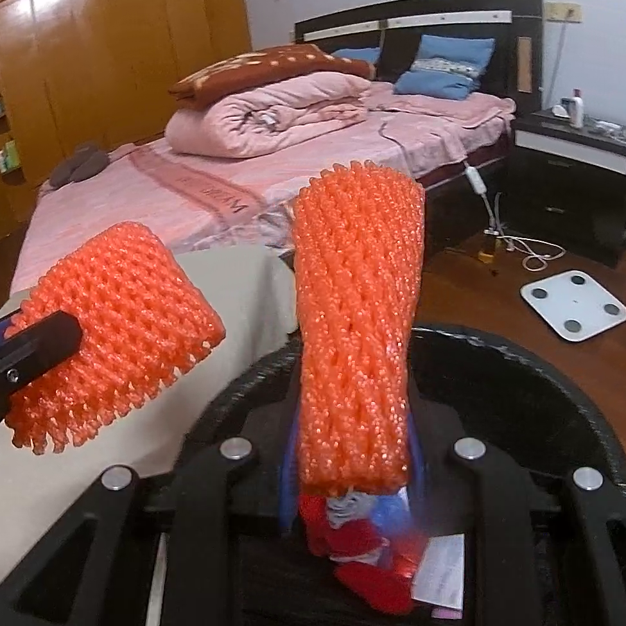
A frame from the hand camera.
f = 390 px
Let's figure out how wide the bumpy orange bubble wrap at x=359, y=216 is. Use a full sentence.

For the bumpy orange bubble wrap at x=359, y=216, the width is 0.030 metres.

